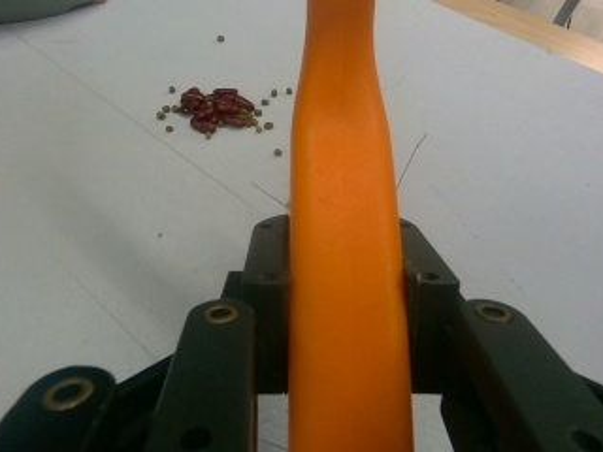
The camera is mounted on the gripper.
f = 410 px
Operator: Between the spot at (44, 42) and the orange brush handle located at (345, 189), what's closest to the camera?
Robot: the orange brush handle located at (345, 189)
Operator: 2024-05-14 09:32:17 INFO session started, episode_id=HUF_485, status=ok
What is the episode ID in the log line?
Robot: HUF_485
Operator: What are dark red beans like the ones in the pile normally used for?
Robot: They are normally cooked and eaten as food.
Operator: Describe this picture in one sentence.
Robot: A dark gripper holds a long orange handle-like object above a pale surface, where a small pile of dark red beans lies with small greenish-brown bits scattered around it.
Operator: Is the distance from the camera to the spot at (114, 319) greater than the distance to the spot at (526, 202)? Return a boolean.
Robot: false
Operator: I need to know which of the spot at (515, 338) and the spot at (481, 119) is farther from the camera.
Robot: the spot at (481, 119)
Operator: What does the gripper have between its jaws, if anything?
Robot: A long orange handle
